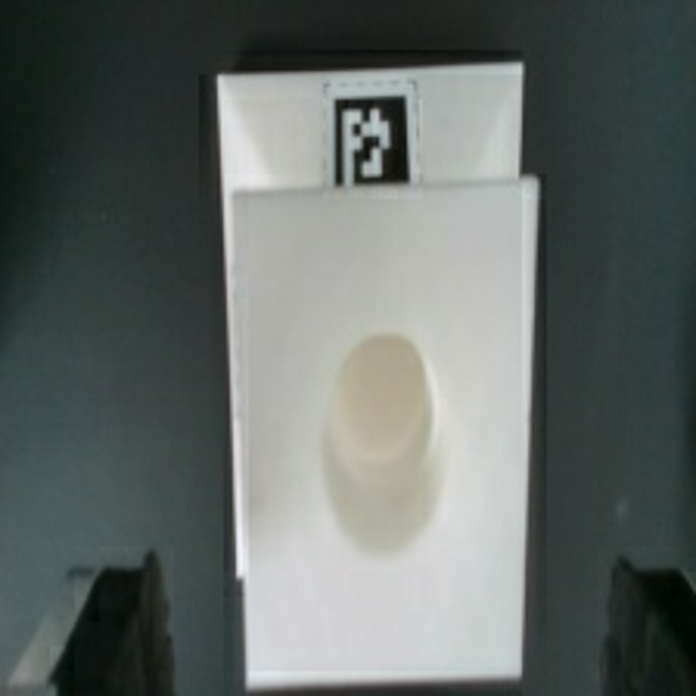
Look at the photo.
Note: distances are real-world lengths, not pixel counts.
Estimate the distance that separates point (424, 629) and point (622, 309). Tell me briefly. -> approx 10.1 centimetres
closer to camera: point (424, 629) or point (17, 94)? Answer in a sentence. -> The closer one is point (424, 629).
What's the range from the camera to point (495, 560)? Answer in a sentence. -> Point (495, 560) sits about 9.8 centimetres away.
